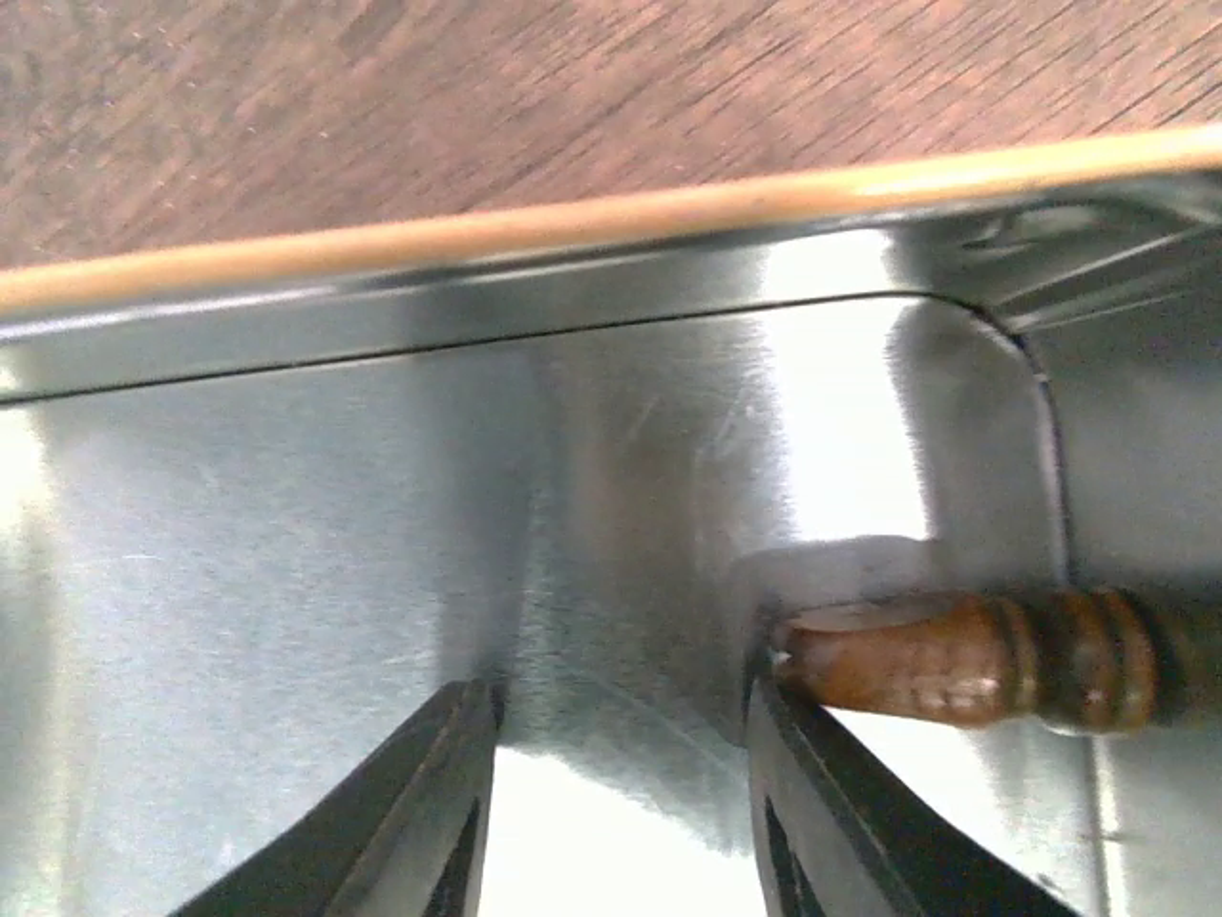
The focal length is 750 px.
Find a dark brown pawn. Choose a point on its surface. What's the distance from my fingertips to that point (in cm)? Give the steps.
Where the fingertips would meet: pixel (619, 727), depth ≈ 9.5 cm
Dark brown pawn: pixel (1100, 660), depth ≈ 8.3 cm
Ahead = object depth − fingertip depth = 8.3 − 9.5 = -1.2 cm
Right of the fingertips ≈ 5.4 cm
Down from the fingertips ≈ -1.2 cm
Distance = √(ahead² + right² + down²) = √((-1.2)² + 5.4² + (-1.2)²) = 5.7 cm
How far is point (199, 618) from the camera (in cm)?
10.3
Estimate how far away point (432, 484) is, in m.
0.101
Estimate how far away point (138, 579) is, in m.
0.103
